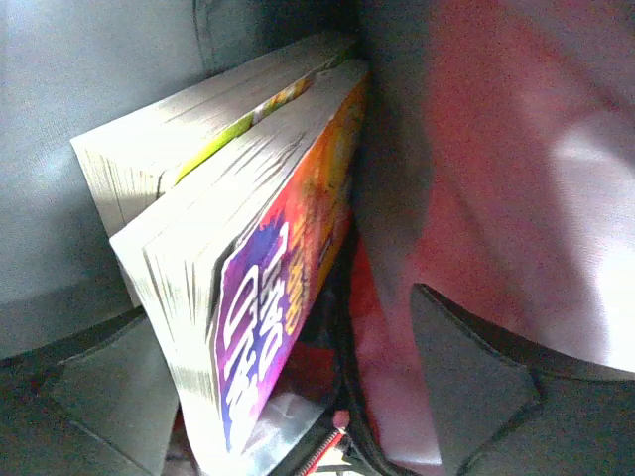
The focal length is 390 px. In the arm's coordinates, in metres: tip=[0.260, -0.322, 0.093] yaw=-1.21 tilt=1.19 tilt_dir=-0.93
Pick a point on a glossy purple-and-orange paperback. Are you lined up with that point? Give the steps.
Glossy purple-and-orange paperback: at (289, 238)
Going straight down, the gripper lands at: (288, 287)
Offset right in the picture ~ -0.003 m
Offset up in the picture ~ 0.026 m
Picture right, in the arm's axes = (cos(yaw), sin(yaw)) = (cos(-1.21), sin(-1.21)) = (0.353, -0.936)
Picture up, in the arm's axes = (-sin(yaw), cos(yaw)) = (0.936, 0.353)
Move = offset right * picture right + offset up * picture up = -0.003 * (0.353, -0.936) + 0.026 * (0.936, 0.353) = (0.023, 0.012) m
Target = tip + move = (0.260, -0.322) + (0.023, 0.012) = (0.283, -0.310) m
Distance to move = sqrt(0.023**2 + 0.012**2) = 0.026 m
Lined up (within 0.02 m)? 0.026 >= 0.02, so no
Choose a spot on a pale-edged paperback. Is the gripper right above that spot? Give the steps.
Pale-edged paperback: at (179, 148)
Going straight down, the gripper lands at: (288, 287)
Offset right in the picture ~ -0.017 m
Offset up in the picture ~ 0.060 m
Picture right, in the arm's axes = (cos(yaw), sin(yaw)) = (cos(-1.21), sin(-1.21)) = (0.353, -0.936)
Picture up, in the arm's axes = (-sin(yaw), cos(yaw)) = (0.936, 0.353)
Move = offset right * picture right + offset up * picture up = -0.017 * (0.353, -0.936) + 0.060 * (0.936, 0.353) = (0.050, 0.037) m
Target = tip + move = (0.260, -0.322) + (0.050, 0.037) = (0.310, -0.285) m
Distance to move = sqrt(0.050**2 + 0.037**2) = 0.062 m
Lined up (within 0.02 m)? 0.062 >= 0.02, so no
